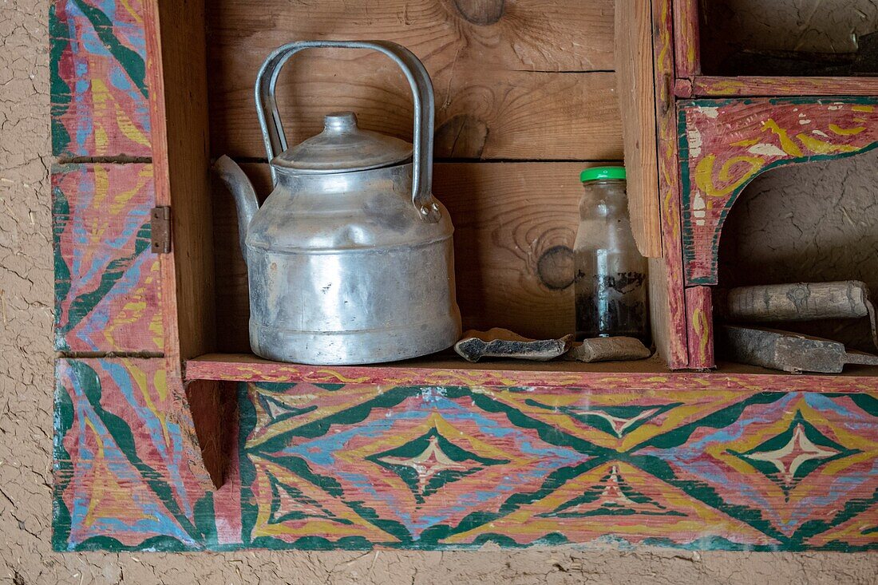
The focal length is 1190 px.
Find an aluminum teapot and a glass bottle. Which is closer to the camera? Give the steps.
Aluminum teapot: pixel (347, 233), depth ≈ 111.2 cm
Glass bottle: pixel (608, 262), depth ≈ 125.5 cm
Compare the depths: 111.2 < 125.5
Closer: aluminum teapot
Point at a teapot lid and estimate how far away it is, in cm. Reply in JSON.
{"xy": [343, 148], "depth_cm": 114.0}
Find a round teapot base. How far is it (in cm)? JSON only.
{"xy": [353, 344], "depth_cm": 112.1}
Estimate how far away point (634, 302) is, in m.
1.25
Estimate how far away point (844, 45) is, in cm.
126.9
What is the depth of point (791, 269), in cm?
129.0
